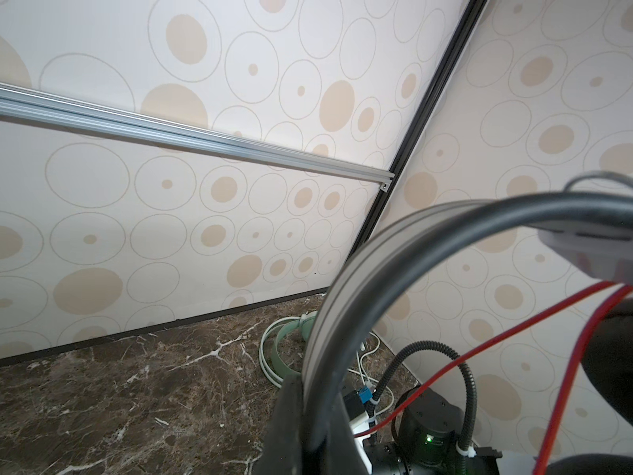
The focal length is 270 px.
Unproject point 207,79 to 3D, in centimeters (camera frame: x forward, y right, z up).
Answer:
(43.3, -18.1, 24.4)

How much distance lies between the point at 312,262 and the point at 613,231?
32.66 inches

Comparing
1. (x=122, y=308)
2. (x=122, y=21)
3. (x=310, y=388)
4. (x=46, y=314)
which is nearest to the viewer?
(x=310, y=388)

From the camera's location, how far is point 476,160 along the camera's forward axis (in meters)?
0.724

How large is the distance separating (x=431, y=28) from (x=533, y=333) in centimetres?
73.6

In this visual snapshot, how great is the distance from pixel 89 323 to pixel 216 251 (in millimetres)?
280

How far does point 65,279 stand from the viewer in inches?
18.13

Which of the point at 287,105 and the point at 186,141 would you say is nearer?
the point at 186,141

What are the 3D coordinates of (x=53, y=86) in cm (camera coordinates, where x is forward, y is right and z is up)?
(33.2, -34.3, 18.3)

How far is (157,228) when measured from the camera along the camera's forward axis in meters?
0.517

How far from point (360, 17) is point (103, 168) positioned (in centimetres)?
54.6

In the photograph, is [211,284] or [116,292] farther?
[211,284]

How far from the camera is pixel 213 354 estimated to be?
59.6cm

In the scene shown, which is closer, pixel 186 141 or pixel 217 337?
pixel 186 141

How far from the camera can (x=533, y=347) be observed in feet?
2.141

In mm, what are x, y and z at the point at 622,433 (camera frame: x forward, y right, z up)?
(559, 616, -370)

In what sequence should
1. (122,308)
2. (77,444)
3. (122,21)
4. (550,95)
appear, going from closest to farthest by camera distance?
(122,21) → (77,444) → (122,308) → (550,95)

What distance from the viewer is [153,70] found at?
1.261ft

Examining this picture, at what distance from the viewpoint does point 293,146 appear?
0.606m

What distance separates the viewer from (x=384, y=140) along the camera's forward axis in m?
0.787

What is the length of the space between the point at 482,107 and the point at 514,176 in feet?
0.625

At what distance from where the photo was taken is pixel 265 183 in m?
0.617

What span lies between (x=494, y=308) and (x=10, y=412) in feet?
3.226
